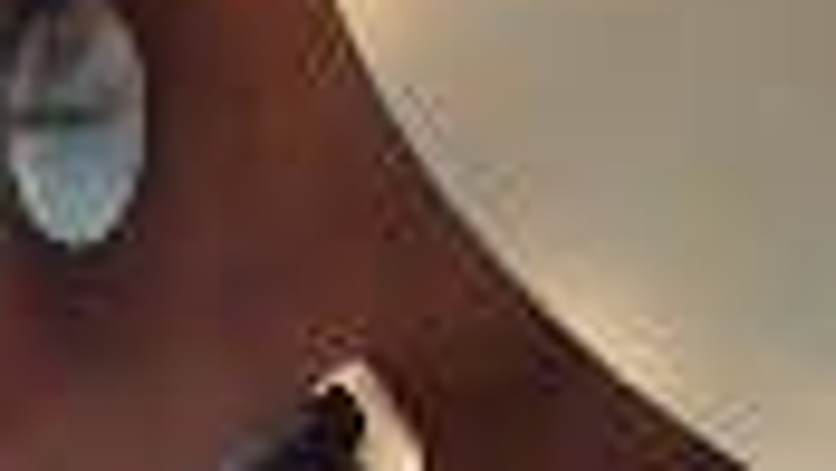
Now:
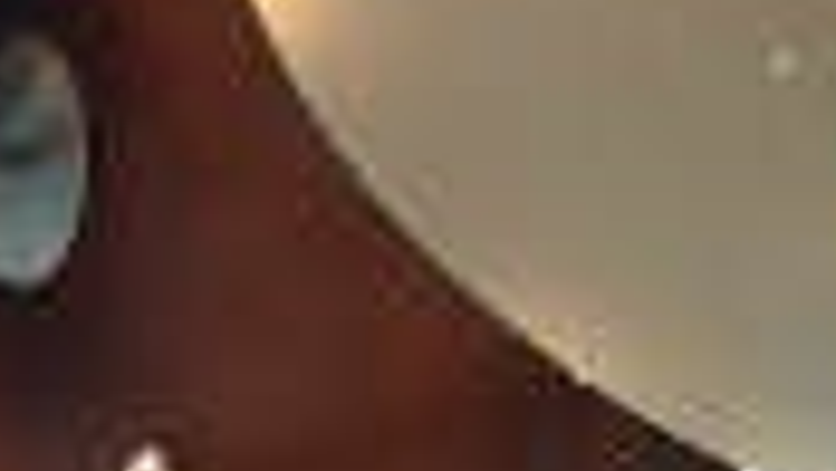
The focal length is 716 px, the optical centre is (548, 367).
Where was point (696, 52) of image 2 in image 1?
[763, 58]
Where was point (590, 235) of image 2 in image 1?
[647, 233]
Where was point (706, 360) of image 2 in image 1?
[754, 364]
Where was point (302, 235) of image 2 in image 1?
[357, 212]
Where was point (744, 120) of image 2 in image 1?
[807, 128]
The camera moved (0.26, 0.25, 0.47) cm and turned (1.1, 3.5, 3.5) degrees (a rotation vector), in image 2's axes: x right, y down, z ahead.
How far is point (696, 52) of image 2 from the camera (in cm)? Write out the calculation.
Same point in image 1: (763, 58)
Lens distortion: too large to triangulate
Depth by eye: about 27.6 cm
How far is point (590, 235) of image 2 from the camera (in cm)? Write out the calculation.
Same point in image 1: (647, 233)
Lens distortion: small
Without the rotation = (647, 233) rotated by (-1.1, -3.5, -3.5) degrees = (595, 244)
Parallax in y = 244 - 235 = 9 px, too small to triangulate
Depth by eye: about 30.8 cm
